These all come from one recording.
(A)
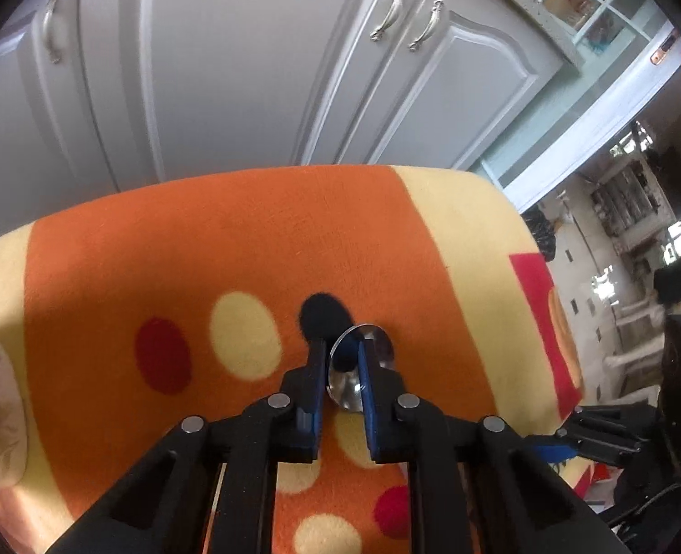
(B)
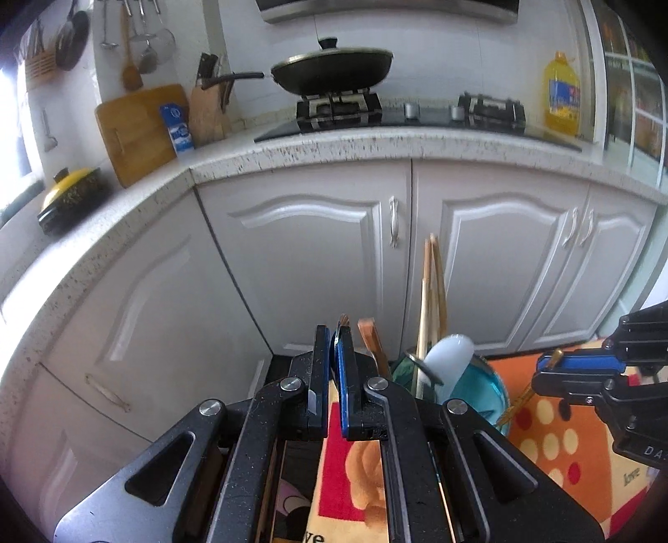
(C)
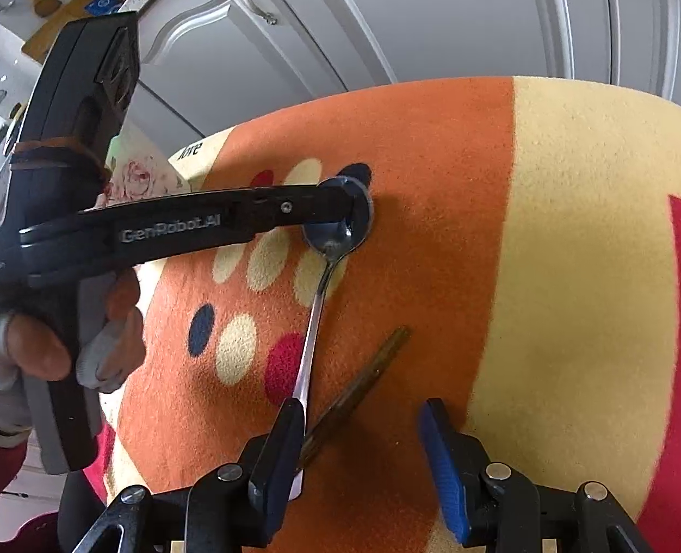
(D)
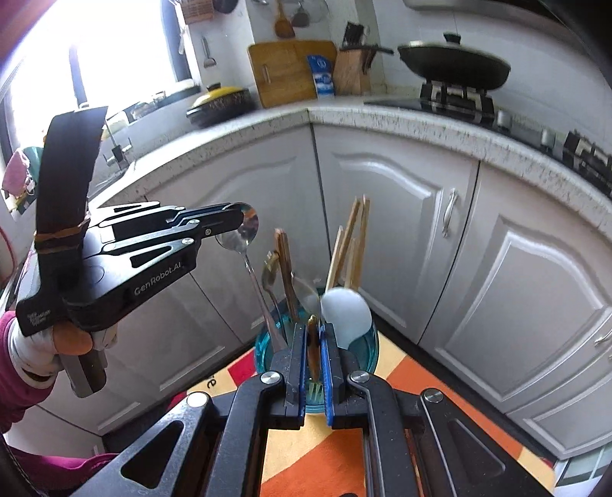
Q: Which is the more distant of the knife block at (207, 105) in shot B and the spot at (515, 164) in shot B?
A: The knife block at (207, 105) in shot B
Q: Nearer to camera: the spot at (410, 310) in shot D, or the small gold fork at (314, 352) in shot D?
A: The small gold fork at (314, 352) in shot D
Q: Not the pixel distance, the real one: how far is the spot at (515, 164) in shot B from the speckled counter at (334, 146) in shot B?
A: Around 33.5 cm
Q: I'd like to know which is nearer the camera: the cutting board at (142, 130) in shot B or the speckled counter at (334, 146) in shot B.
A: The speckled counter
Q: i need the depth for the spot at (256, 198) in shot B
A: Around 49.4 cm
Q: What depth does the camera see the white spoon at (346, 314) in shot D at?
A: Around 21.2 cm
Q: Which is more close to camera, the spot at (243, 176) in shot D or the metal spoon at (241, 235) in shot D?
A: The metal spoon at (241, 235) in shot D
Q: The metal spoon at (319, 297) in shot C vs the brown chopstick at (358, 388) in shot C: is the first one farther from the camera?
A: Yes
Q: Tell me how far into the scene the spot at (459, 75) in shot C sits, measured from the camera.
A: Around 43.2 cm
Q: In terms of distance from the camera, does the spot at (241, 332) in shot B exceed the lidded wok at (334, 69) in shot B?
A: Yes
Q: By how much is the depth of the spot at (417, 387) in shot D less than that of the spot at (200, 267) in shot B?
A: 25.9 cm
